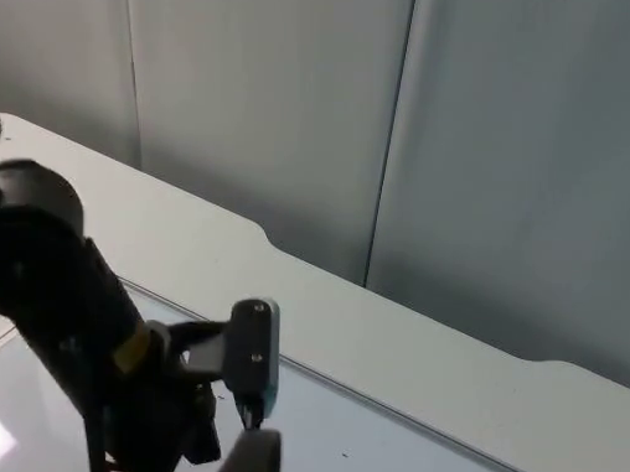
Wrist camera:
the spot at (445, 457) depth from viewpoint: 72 cm
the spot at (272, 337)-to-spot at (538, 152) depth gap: 33 cm
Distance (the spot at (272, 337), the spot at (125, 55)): 70 cm
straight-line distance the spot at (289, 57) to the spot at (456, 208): 26 cm
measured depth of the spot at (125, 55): 103 cm
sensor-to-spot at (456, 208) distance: 86 cm
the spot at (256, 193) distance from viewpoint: 103 cm
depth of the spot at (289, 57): 89 cm
